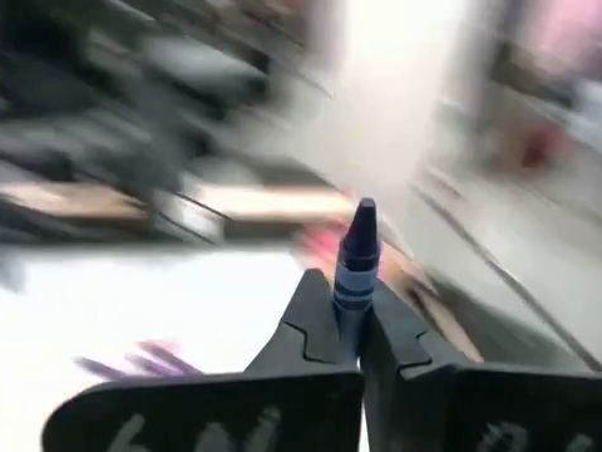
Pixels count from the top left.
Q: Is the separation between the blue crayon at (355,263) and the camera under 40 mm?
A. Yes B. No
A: B. No
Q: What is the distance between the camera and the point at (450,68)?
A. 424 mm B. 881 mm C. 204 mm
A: A. 424 mm
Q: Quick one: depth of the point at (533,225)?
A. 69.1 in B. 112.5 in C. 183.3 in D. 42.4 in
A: B. 112.5 in
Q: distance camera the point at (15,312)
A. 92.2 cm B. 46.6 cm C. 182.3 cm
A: B. 46.6 cm
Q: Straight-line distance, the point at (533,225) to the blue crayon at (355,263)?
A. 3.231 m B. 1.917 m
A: A. 3.231 m
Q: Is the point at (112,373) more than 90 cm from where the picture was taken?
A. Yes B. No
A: B. No
